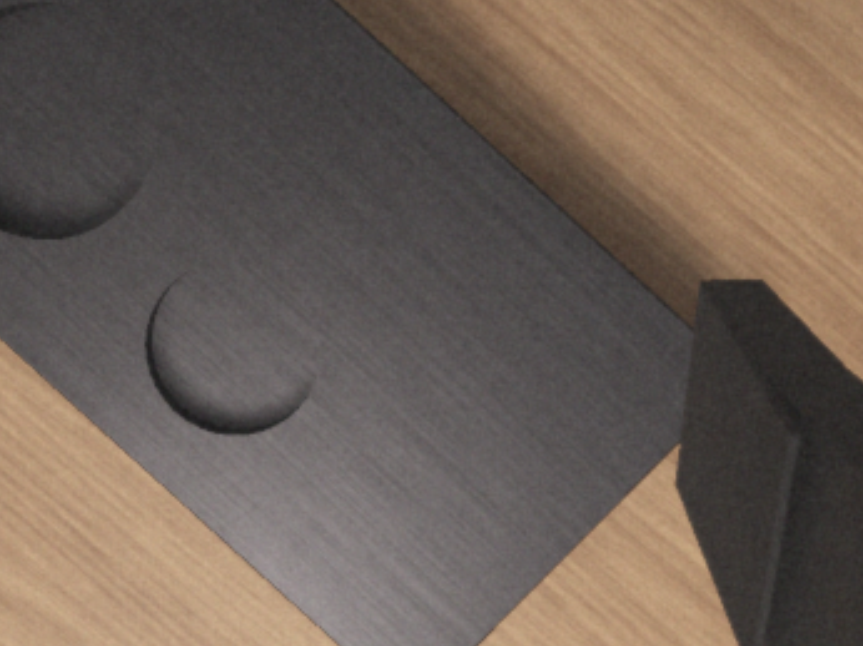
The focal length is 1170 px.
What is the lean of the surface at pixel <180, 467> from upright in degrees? 90 degrees
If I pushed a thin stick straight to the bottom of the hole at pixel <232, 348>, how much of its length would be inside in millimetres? 4 mm
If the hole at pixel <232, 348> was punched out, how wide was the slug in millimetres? 28 mm
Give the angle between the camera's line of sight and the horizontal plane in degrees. 80 degrees
